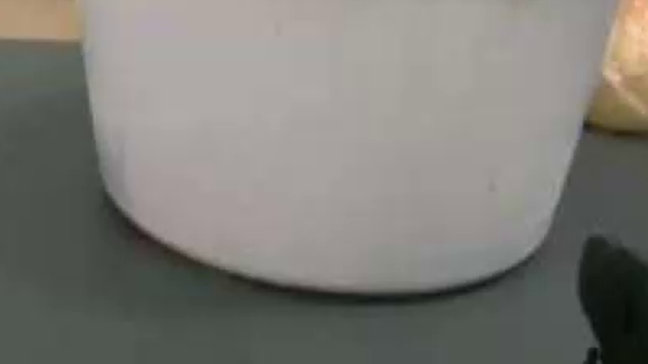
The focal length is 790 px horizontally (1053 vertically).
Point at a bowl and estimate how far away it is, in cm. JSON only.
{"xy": [341, 80], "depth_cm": 24.4}
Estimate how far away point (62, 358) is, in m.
0.244
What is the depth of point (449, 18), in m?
0.239
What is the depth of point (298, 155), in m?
0.257
